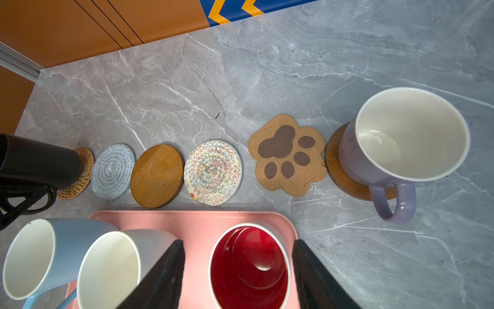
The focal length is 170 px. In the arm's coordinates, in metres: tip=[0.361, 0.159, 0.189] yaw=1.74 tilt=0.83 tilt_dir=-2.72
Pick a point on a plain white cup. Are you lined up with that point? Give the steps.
Plain white cup: at (122, 255)
Spot straight below the gripper: (262, 232)
Offset right in the image ≈ -0.193 m
Offset up in the image ≈ -0.033 m
Image right, in the arm's axes = (cos(yaw), sin(yaw)) = (cos(1.74), sin(1.74)) = (-0.168, 0.986)
Image up, in the arm's axes = (-sin(yaw), cos(yaw)) = (-0.986, -0.168)
Move = offset right × image right + offset up × image up = -0.193 × (-0.168, 0.986) + (-0.033) × (-0.986, -0.168) = (0.065, -0.185) m
Goal = tip + move = (0.361, 0.159) + (0.065, -0.185) = (0.426, -0.026) m
Length of the move = √(0.065² + (-0.185)²) = 0.196 m
Lined up (within 0.02 m)? 0.196 ≥ 0.02, so no
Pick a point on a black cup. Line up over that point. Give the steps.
Black cup: at (38, 166)
Spot straight below the gripper: (262, 232)
Offset right in the image ≈ -0.377 m
Offset up in the image ≈ 0.088 m
Image right, in the arm's axes = (cos(yaw), sin(yaw)) = (cos(1.74), sin(1.74)) = (-0.168, 0.986)
Image up, in the arm's axes = (-sin(yaw), cos(yaw)) = (-0.986, -0.168)
Move = offset right × image right + offset up × image up = -0.377 × (-0.168, 0.986) + 0.088 × (-0.986, -0.168) = (-0.023, -0.387) m
Goal = tip + move = (0.361, 0.159) + (-0.023, -0.387) = (0.338, -0.228) m
Length of the move = √((-0.023)² + (-0.387)²) = 0.388 m
Already lined up (within 0.02 m)? 0.388 ≥ 0.02, so no
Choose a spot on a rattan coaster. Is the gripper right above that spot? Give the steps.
Rattan coaster: at (76, 188)
Spot straight below the gripper: (262, 232)
Offset right in the image ≈ -0.400 m
Offset up in the image ≈ 0.064 m
Image right, in the arm's axes = (cos(yaw), sin(yaw)) = (cos(1.74), sin(1.74)) = (-0.168, 0.986)
Image up, in the arm's axes = (-sin(yaw), cos(yaw)) = (-0.986, -0.168)
Move = offset right × image right + offset up × image up = -0.400 × (-0.168, 0.986) + 0.064 × (-0.986, -0.168) = (0.004, -0.405) m
Goal = tip + move = (0.361, 0.159) + (0.004, -0.405) = (0.365, -0.246) m
Length of the move = √(0.004² + (-0.405)²) = 0.405 m
Lined up (within 0.02 m)? 0.405 ≥ 0.02, so no
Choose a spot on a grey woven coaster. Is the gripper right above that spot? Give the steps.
Grey woven coaster: at (115, 161)
Spot straight below the gripper: (262, 232)
Offset right in the image ≈ -0.306 m
Offset up in the image ≈ 0.112 m
Image right, in the arm's axes = (cos(yaw), sin(yaw)) = (cos(1.74), sin(1.74)) = (-0.168, 0.986)
Image up, in the arm's axes = (-sin(yaw), cos(yaw)) = (-0.986, -0.168)
Move = offset right × image right + offset up × image up = -0.306 × (-0.168, 0.986) + 0.112 × (-0.986, -0.168) = (-0.059, -0.321) m
Goal = tip + move = (0.361, 0.159) + (-0.059, -0.321) = (0.302, -0.162) m
Length of the move = √((-0.059)² + (-0.321)²) = 0.326 m
Lined up (within 0.02 m)? 0.326 ≥ 0.02, so no
